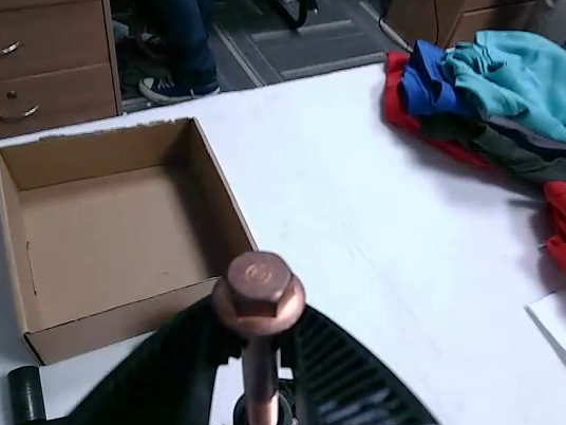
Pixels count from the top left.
**Question:** Tell me whether the held bolt at pixel (259, 288) is closer to the camera than pixel (505, 399).
(A) No
(B) Yes
**Answer:** B

**Question:** Tell me whether pixel (247, 38) is closer to the camera than pixel (334, 269).
(A) Yes
(B) No
**Answer:** B

**Question:** Tell me whether pixel (420, 71) is closer to the camera than pixel (131, 32).
(A) No
(B) Yes
**Answer:** B

